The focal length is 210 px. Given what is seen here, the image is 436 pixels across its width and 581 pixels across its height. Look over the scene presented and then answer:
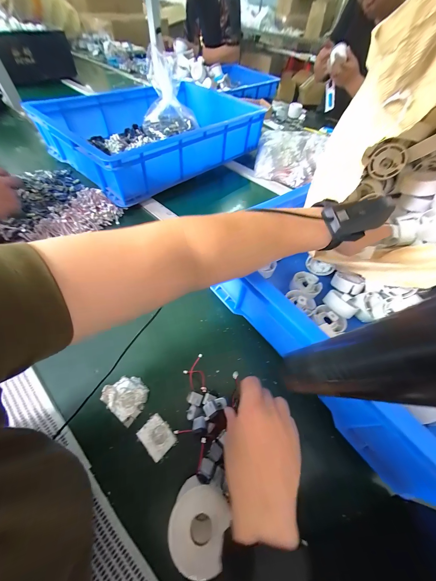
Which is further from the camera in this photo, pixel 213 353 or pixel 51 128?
pixel 51 128

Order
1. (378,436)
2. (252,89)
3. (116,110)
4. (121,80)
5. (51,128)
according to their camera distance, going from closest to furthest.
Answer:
1. (378,436)
2. (51,128)
3. (116,110)
4. (252,89)
5. (121,80)

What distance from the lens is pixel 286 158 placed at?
0.666 metres

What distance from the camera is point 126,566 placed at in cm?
23.1

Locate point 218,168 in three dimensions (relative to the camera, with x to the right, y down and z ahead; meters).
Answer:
(0.001, -0.391, 0.674)

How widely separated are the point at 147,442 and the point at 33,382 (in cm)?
18.5

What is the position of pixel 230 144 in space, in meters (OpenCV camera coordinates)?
(0.039, -0.463, 0.666)

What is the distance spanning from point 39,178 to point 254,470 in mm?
805

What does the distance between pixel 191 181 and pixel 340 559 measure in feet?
2.497

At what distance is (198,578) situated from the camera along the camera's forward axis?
19.0 cm

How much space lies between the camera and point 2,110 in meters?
0.838

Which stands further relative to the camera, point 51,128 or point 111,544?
point 51,128

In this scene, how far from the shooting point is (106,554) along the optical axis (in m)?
0.234

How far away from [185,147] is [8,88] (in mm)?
869

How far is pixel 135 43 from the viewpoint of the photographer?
1499 mm

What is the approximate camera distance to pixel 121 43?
1.432m

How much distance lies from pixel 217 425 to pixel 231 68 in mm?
1875

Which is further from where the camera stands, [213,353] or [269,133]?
[269,133]

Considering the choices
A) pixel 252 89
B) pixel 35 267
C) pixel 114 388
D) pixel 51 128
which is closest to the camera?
pixel 35 267

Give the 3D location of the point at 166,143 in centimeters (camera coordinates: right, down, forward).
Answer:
(-12.3, -35.1, 50.0)

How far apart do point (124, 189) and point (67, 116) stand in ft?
1.282

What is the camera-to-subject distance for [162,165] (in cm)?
52.7

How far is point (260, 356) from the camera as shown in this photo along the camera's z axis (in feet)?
1.189
